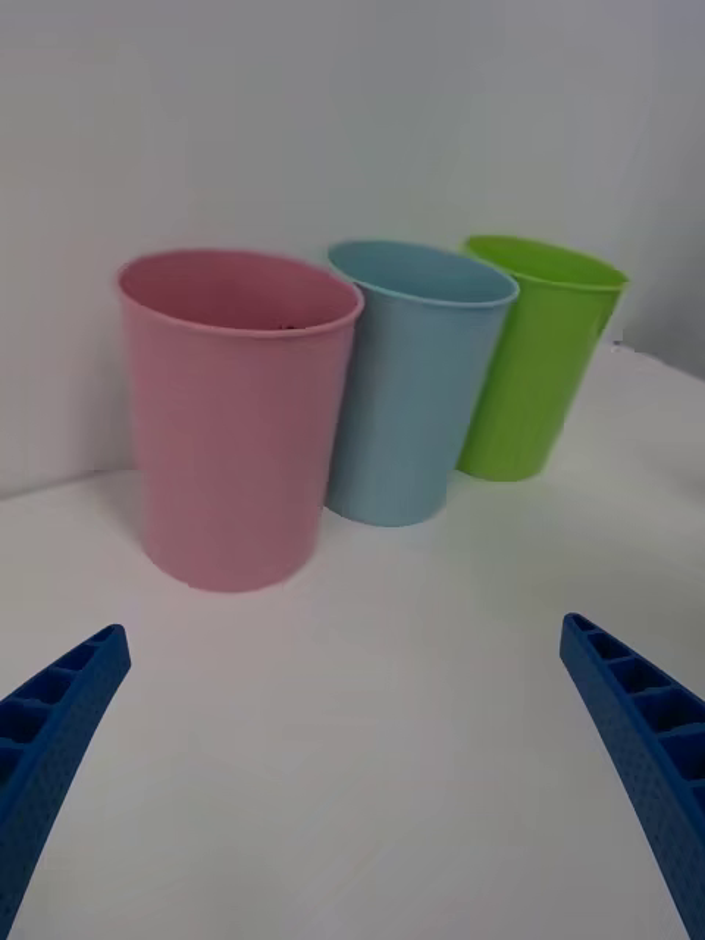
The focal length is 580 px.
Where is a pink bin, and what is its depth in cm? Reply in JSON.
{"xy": [235, 420], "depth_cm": 35.9}
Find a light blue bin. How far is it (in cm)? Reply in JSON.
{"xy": [411, 382], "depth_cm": 45.2}
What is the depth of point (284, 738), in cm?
35.4
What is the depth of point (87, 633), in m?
0.404
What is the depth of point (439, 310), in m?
0.417
